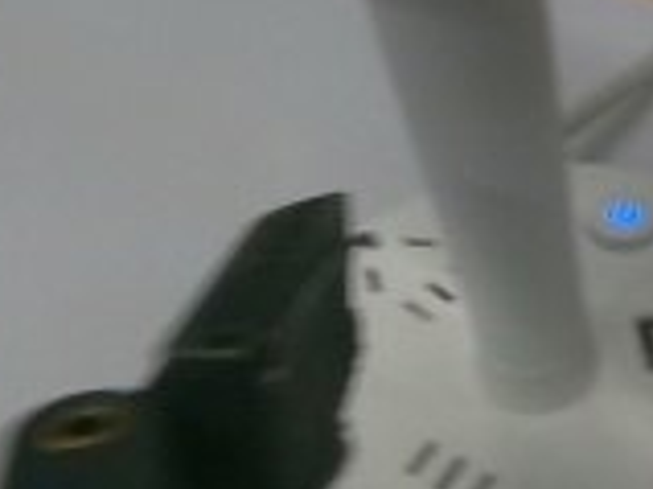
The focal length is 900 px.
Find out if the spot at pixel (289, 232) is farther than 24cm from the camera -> nope
